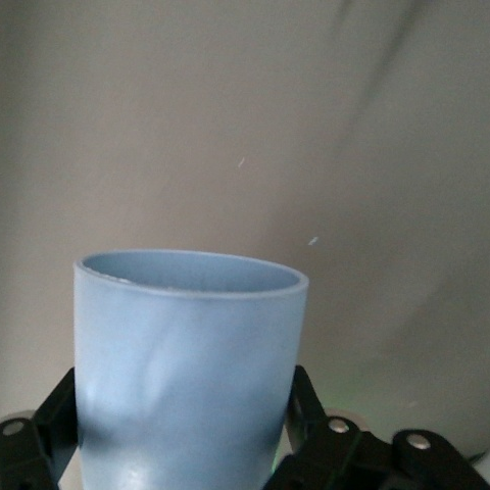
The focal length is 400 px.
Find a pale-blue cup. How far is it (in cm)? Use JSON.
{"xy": [187, 336], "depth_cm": 10.1}
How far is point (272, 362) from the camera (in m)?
0.113
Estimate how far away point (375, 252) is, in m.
0.576
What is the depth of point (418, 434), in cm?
10.3
